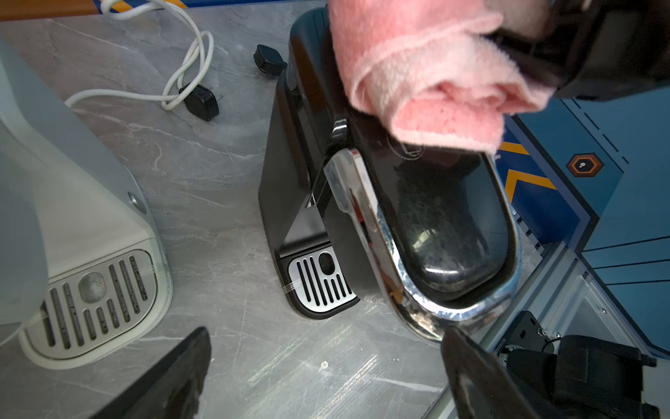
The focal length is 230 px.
gripper axis vs the black coffee machine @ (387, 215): inside 0.02 m? Write 1 for yes and 0 for no.
=> 0
What left-right and up-down translation of the end effector aligns it with the fluffy pink cloth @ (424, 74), leaving depth alone? I need it in meters.
=> right 0.037; up 0.089
How far ahead of the fingertips is the fluffy pink cloth, measured along the gripper's pointing direction? I need it in meters.
=> 0.038
